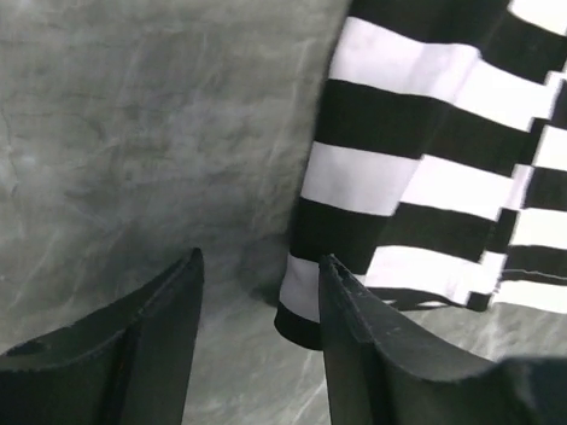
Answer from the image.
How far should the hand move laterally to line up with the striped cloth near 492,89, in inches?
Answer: Maybe 3.4 in to the right.
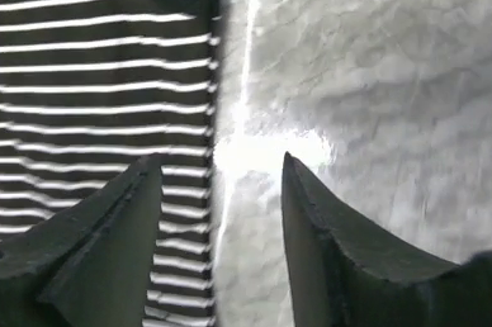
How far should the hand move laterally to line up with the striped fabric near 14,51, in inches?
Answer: Maybe 3.8 in to the left.
